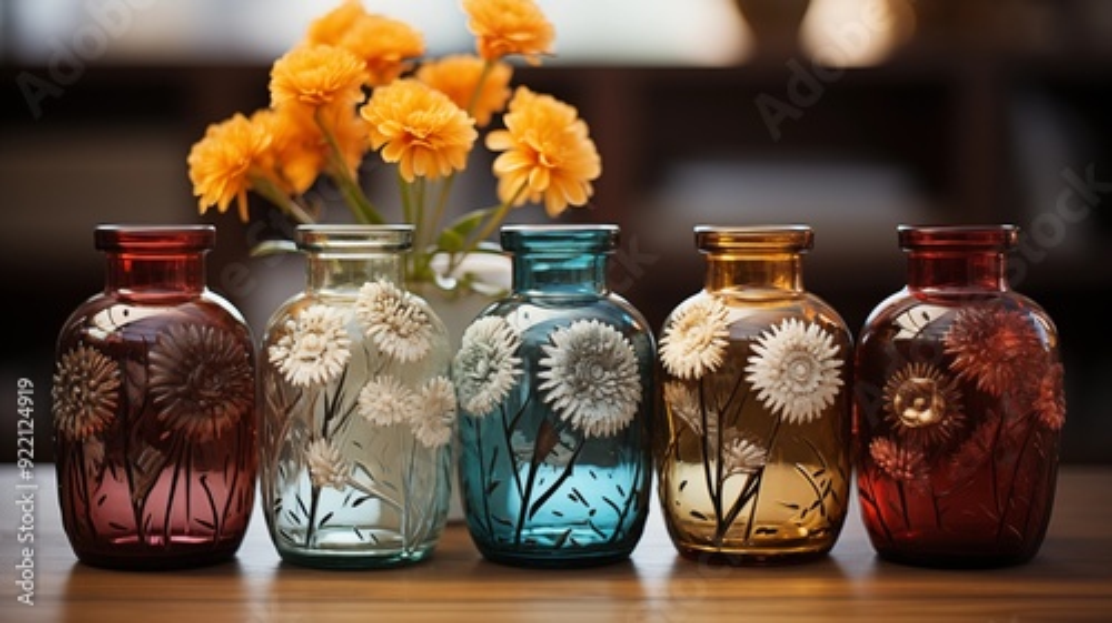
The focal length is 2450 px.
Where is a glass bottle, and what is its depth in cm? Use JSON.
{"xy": [154, 408], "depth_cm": 98.5}
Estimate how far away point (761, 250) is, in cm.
101.2
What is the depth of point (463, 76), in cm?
118.2
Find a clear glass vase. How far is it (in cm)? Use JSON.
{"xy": [354, 408], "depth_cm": 99.1}
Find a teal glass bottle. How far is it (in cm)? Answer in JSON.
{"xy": [557, 408], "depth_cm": 98.7}
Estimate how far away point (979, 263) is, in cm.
100.9
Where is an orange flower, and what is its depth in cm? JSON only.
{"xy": [543, 154], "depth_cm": 107.1}
